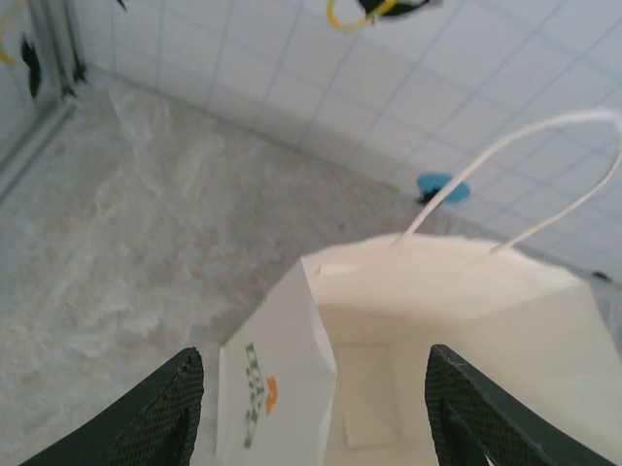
If the fingertips moved straight toward the handle seen at x=348, y=28 and could travel 30 centimeters, would they fall short of it?
1: Yes
2: No
=> 1
Moving the paper bag seen at x=370, y=303 toward the handle seen at x=348, y=28: up or down, as seen in the picture?
1: up
2: down
=> 1
gripper too close to the paper bag seen at x=370, y=303. which way should it move sideways, left or right?
1: left
2: right
=> 1
gripper goes 10 centimeters forward, fingertips short of the paper bag seen at x=370, y=303?
1: No
2: Yes
=> 2
